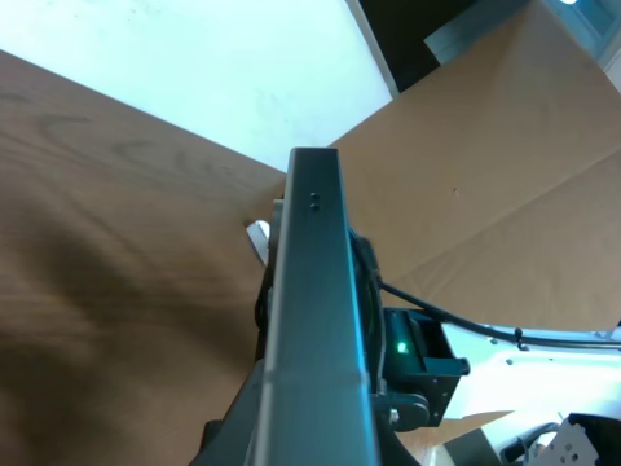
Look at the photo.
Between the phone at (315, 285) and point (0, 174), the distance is 41.3 centimeters.
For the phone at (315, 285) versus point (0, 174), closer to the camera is the phone at (315, 285).
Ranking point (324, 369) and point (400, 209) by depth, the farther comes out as point (400, 209).
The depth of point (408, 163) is 106.7 centimeters.
